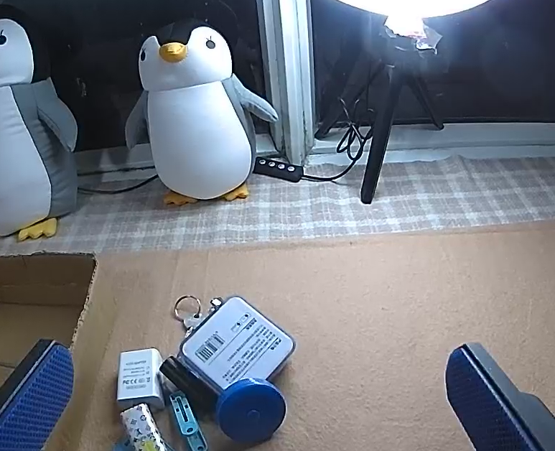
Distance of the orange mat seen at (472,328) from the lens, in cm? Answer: Roughly 36.6 cm
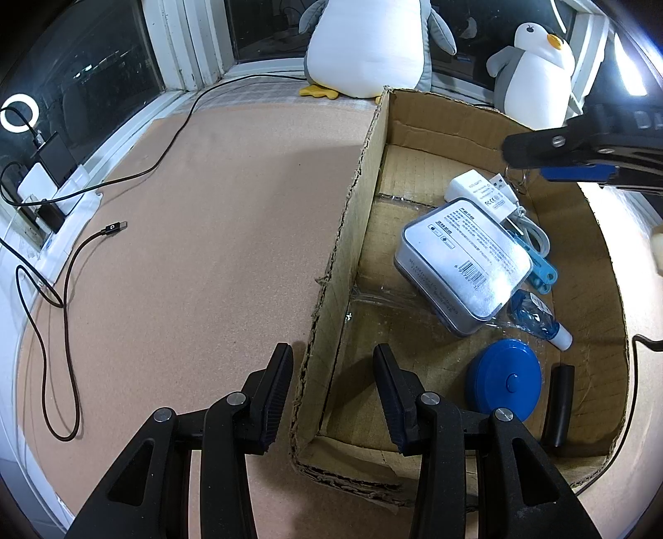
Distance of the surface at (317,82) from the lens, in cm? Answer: Roughly 27.4 cm
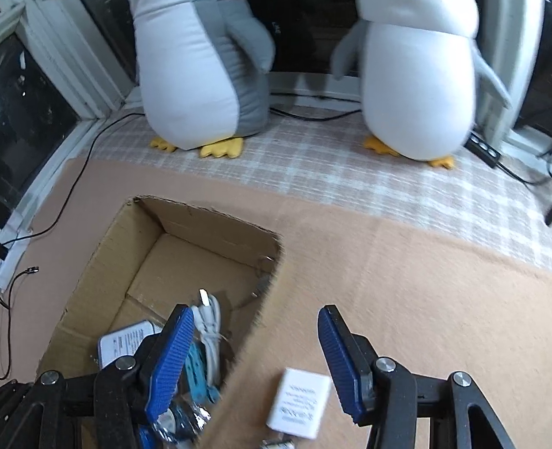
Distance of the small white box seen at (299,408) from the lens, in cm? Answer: Roughly 15.5 cm
